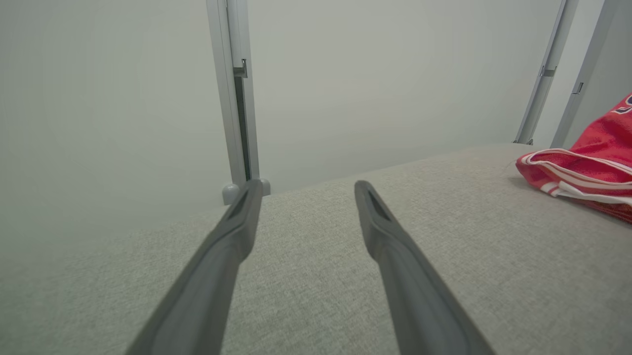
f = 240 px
[request] the spot at pixel (322, 233) further than 6 inches from cam
Reply YES or NO.
[reply] YES.
[request] What's the depth of the spot at pixel (208, 204) in this frame (inches)?
[reply] Somewhere near 21.1 inches.
[request] What's the distance between the spot at pixel (208, 204) and the spot at pixel (266, 126) (inches)?
[reply] Best guess: 8.5 inches.
[request] Give me the range from the camera to the spot at pixel (277, 204). Answer in inches.
[reply] The depth is 10.7 inches.
